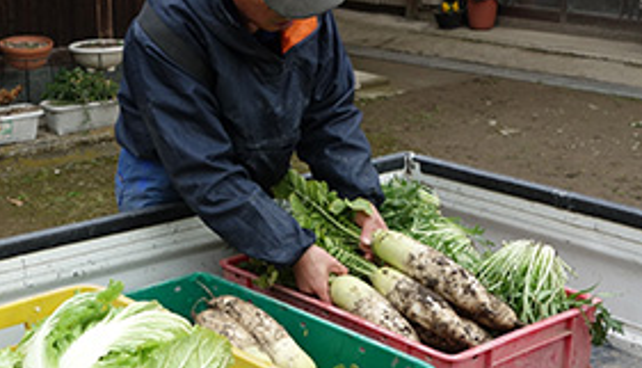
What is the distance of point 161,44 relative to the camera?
11.8ft

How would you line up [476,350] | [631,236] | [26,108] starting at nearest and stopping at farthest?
[476,350] → [631,236] → [26,108]

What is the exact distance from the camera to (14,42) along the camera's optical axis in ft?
34.7

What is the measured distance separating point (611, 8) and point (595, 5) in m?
0.23

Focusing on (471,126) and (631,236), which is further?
(471,126)

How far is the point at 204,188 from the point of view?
140 inches

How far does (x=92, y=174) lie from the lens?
375 inches

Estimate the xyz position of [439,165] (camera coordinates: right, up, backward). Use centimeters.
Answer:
(47, 7, -464)

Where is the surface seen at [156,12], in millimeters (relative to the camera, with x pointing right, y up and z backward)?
(-539, 562, -3644)

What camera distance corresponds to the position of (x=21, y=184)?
924 centimetres

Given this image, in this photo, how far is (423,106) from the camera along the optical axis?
40.3 ft

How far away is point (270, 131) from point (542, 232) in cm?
113

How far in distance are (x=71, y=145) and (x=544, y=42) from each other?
289 inches

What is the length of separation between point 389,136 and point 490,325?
24.3 ft

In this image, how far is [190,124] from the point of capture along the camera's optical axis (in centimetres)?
362

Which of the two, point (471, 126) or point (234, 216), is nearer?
point (234, 216)

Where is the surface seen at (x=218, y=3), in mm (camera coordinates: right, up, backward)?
(-330, 574, -3569)

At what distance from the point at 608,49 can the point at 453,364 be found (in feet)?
39.6

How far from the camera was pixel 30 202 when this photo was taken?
344 inches

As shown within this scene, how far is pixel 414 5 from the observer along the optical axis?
17252 mm

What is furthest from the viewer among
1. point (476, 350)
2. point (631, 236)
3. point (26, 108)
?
point (26, 108)

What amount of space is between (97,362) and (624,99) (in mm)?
11043

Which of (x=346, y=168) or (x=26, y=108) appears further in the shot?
(x=26, y=108)
